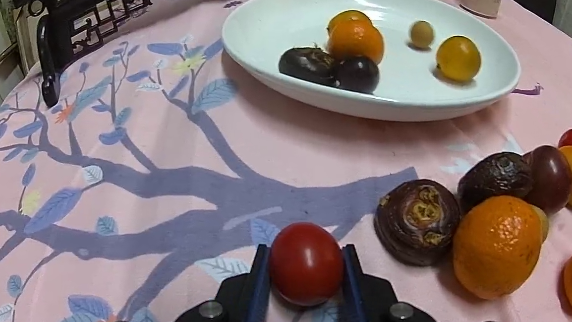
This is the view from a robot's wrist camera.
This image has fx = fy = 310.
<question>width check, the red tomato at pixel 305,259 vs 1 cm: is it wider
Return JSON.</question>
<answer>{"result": true}</answer>
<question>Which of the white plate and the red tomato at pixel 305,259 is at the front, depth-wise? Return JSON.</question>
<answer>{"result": "red tomato"}</answer>
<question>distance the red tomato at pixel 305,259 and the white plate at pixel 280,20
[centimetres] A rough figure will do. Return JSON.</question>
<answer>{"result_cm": 26}</answer>
